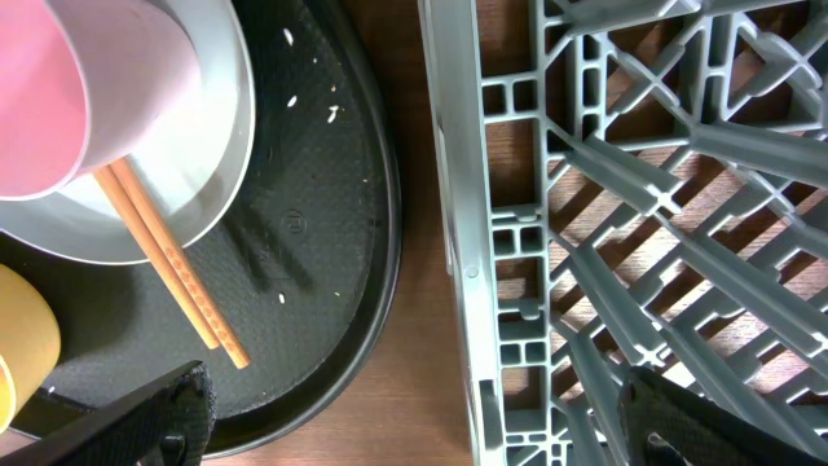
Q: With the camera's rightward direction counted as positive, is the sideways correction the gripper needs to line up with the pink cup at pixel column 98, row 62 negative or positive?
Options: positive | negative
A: negative
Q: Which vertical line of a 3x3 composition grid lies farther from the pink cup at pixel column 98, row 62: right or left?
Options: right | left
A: right
